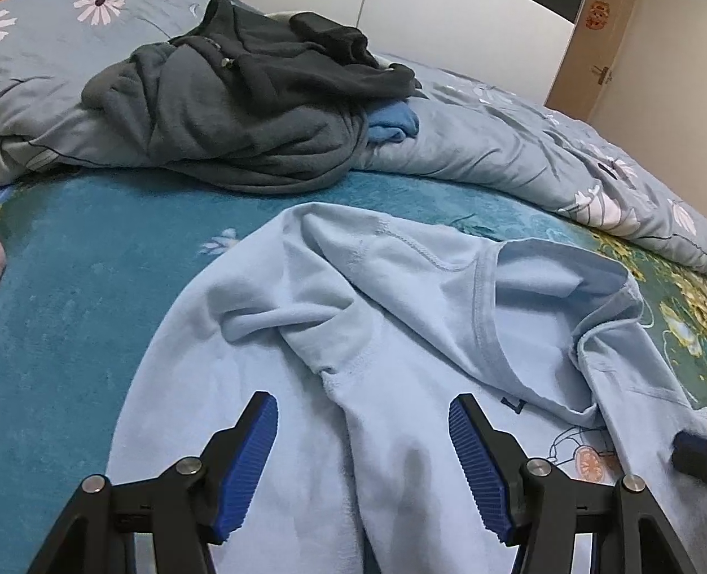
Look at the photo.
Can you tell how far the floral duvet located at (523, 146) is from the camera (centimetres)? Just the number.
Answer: 37.7
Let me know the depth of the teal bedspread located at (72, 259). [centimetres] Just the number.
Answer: 18.9
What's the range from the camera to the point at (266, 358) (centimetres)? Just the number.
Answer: 17.0
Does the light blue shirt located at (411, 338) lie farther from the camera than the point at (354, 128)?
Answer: no
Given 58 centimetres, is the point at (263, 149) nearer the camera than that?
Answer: yes
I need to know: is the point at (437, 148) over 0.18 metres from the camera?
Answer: yes
